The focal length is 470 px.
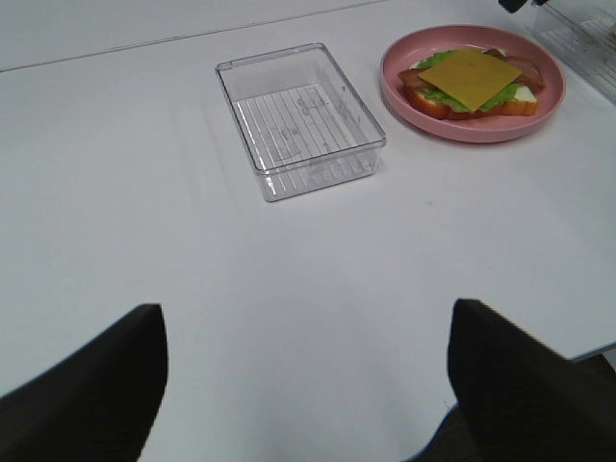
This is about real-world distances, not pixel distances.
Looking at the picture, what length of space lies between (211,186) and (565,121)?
0.402 meters

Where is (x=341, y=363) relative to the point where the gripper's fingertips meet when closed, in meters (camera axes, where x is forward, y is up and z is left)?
(0.243, -0.086, -0.027)

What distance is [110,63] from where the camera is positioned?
63.6 cm

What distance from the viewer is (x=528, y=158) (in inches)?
19.91

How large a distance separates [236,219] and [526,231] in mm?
272

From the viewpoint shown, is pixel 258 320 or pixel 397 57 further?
pixel 397 57

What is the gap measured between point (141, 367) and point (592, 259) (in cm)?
43.0

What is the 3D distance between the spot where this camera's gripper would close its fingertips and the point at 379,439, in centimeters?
24.9

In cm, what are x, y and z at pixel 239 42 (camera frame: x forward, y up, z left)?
(66.5, 23.3, 9.4)

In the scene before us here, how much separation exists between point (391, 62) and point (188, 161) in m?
0.281

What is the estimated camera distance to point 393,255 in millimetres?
429

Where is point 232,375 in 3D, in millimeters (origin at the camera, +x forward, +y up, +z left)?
(359, -125, 56)

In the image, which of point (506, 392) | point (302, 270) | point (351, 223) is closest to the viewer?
point (506, 392)

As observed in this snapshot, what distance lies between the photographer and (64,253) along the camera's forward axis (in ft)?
1.430

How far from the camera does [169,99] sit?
0.583 meters

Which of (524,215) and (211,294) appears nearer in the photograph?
(211,294)

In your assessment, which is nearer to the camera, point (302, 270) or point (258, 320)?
point (258, 320)

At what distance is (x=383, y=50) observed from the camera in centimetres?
64.6

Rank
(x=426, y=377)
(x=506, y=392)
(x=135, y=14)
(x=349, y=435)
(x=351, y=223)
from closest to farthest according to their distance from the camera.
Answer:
(x=506, y=392)
(x=349, y=435)
(x=426, y=377)
(x=351, y=223)
(x=135, y=14)

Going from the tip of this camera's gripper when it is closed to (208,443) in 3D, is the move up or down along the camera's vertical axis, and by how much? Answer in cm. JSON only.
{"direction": "down", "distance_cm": 12.9}

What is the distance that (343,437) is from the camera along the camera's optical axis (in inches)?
13.00

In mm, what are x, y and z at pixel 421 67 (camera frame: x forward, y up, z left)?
(573, 170, -138)

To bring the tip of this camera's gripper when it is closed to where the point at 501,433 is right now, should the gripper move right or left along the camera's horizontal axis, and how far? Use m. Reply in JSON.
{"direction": "right", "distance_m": 0.039}

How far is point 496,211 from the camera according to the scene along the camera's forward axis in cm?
46.0

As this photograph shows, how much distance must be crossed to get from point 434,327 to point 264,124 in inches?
11.71

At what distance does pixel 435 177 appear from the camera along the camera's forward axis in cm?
49.1

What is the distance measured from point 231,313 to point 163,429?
9.7cm
